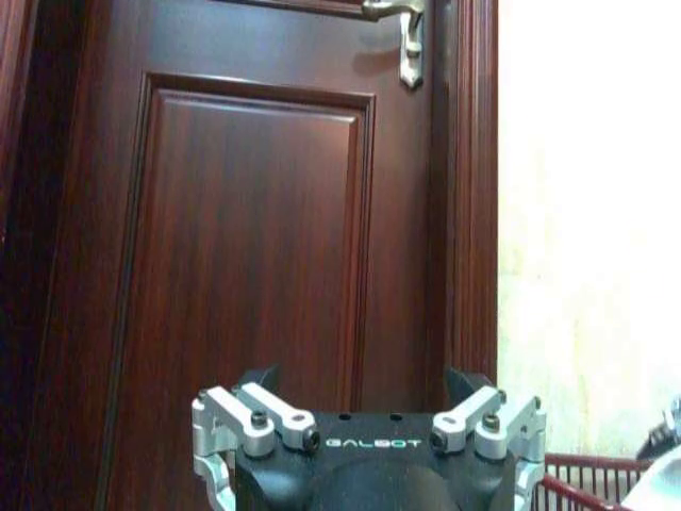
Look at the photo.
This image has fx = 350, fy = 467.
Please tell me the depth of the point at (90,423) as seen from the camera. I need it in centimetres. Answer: 59.3 cm
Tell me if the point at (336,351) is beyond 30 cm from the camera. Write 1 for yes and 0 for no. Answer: 1
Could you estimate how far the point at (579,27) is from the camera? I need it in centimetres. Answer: 60.6 cm
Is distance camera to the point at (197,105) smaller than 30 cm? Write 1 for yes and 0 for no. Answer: 0
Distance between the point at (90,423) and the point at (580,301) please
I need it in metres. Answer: 0.825 m
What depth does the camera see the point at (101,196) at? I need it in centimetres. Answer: 62.7 cm
